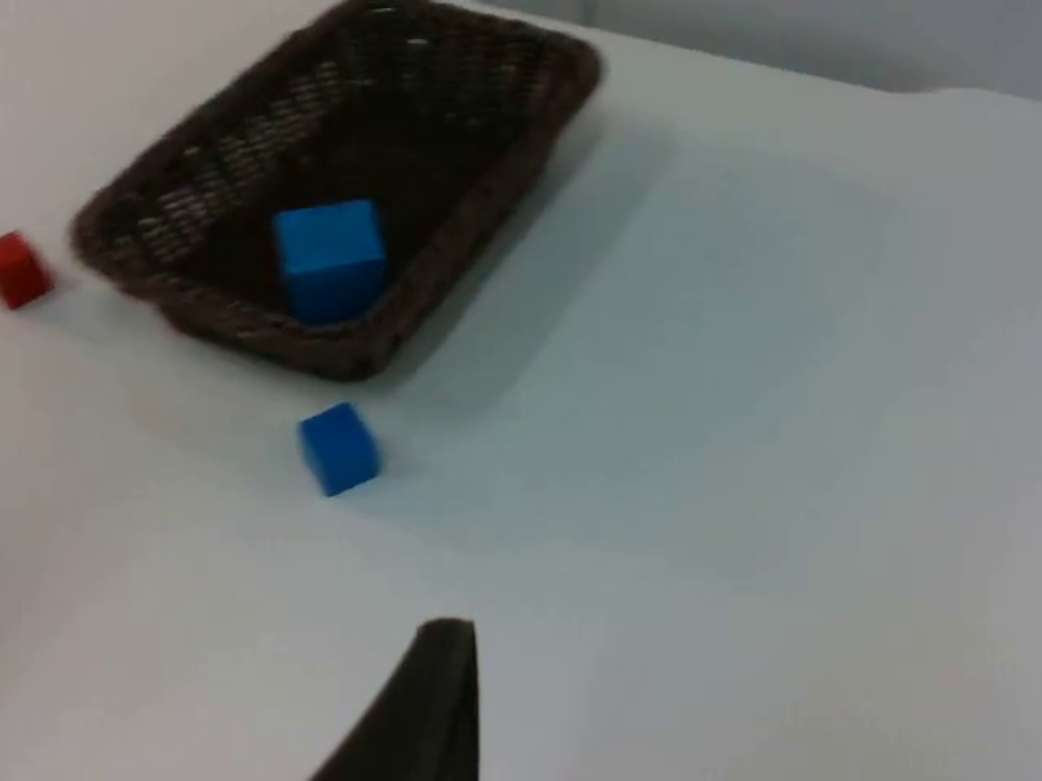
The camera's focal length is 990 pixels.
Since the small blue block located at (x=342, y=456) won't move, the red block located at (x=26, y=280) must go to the right in the image to meet it.
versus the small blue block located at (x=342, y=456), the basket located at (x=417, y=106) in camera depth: farther
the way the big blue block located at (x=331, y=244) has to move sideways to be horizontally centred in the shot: right.
